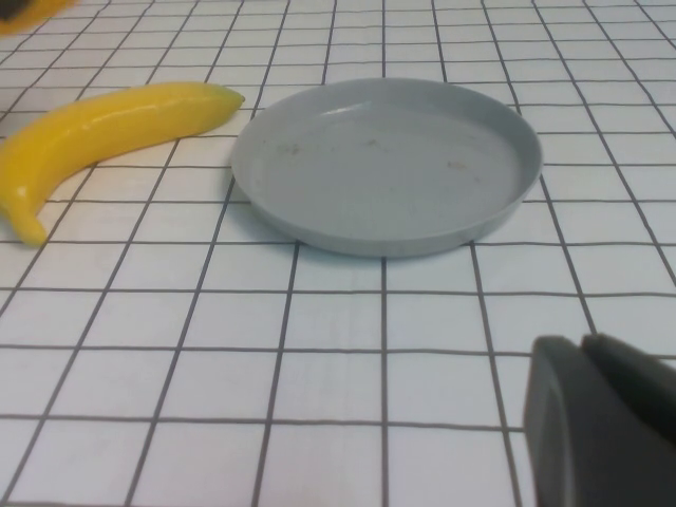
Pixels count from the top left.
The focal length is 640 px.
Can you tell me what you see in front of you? I see a round grey plate and a yellow banana on a white surface with a grid of dark lines, with a dark, blurry shape at the lower right and a blurry yellow and dark shape at the top left.
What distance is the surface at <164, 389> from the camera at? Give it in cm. 29.1 centimetres
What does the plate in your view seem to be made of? It seems to be made of plastic.
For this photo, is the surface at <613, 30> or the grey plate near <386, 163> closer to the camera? The grey plate near <386, 163>
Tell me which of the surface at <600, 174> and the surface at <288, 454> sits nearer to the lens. The surface at <288, 454>
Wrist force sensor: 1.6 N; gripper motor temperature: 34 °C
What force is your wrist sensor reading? My wrist force sensor is reading 1.6 N.
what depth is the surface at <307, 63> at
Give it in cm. 55.9 centimetres
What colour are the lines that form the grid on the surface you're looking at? The grid lines are black or dark grey.
